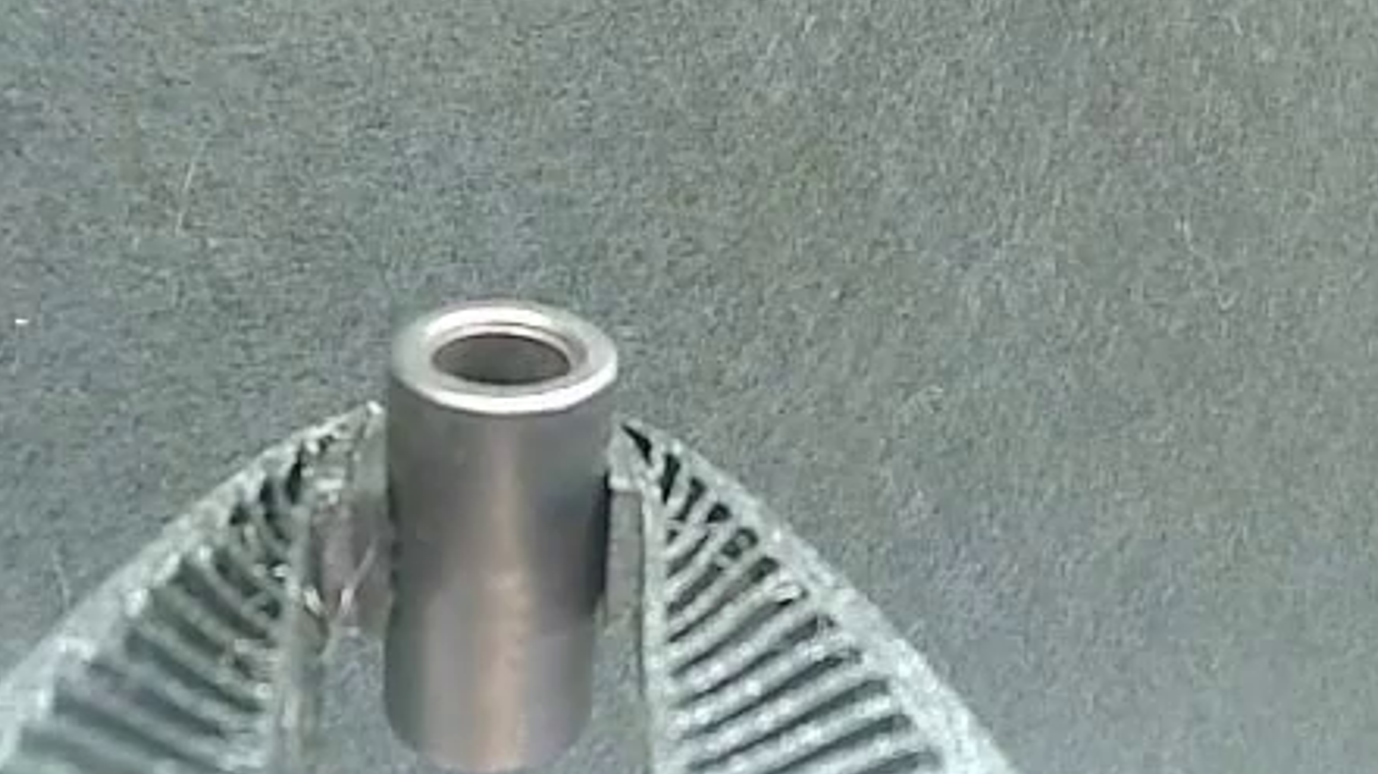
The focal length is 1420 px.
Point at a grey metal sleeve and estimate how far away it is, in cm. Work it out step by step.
Location: (502, 537)
Edge pixels: (479, 773), (508, 301)
Apparent size = √((508 − 479)² + (773 − 301)²) = 473 px
True size ≈ 4.2 cm
Depth = focal length × true size ÷ apparent size = 1420 × 4.2 ÷ 473 = 12.6 cm
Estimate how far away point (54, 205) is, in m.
0.184
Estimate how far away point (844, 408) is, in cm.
24.6
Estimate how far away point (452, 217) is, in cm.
21.5
